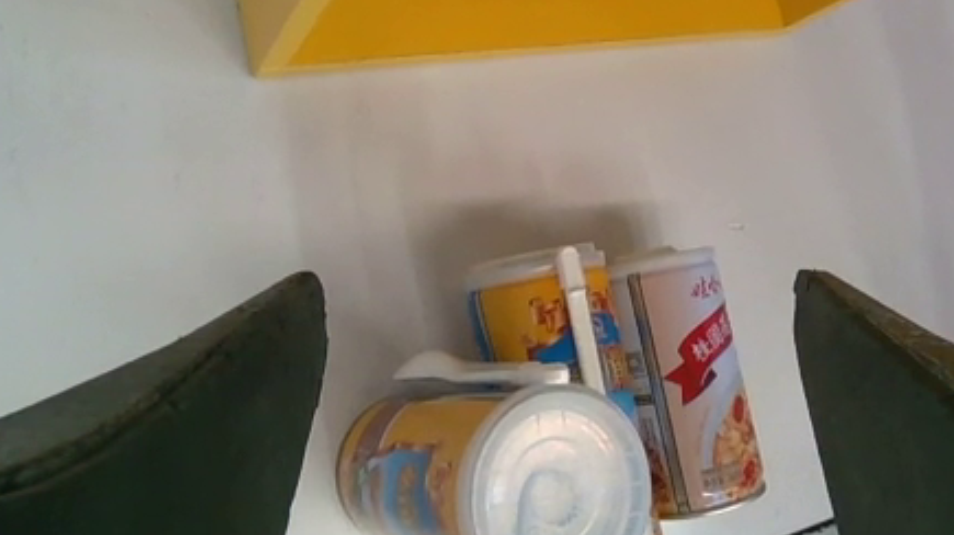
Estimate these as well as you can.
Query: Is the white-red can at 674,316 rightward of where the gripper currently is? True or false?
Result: True
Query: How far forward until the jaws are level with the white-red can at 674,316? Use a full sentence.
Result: The along-axis distance from the fingertips to the white-red can at 674,316 works out to 5.0 in.
